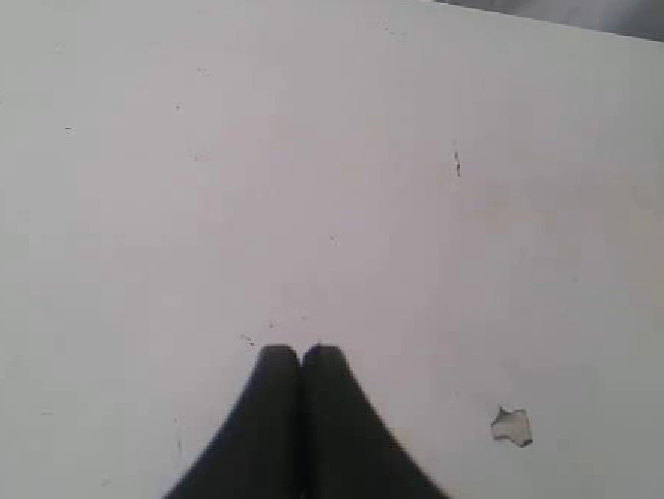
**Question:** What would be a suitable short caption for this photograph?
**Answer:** Dark gripper above a scuffed pale surface

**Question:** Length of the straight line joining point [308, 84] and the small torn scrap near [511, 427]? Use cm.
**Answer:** ~31.5 centimeters

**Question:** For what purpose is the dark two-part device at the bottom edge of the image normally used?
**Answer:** Grasping and holding objects

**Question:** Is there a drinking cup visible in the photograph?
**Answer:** No

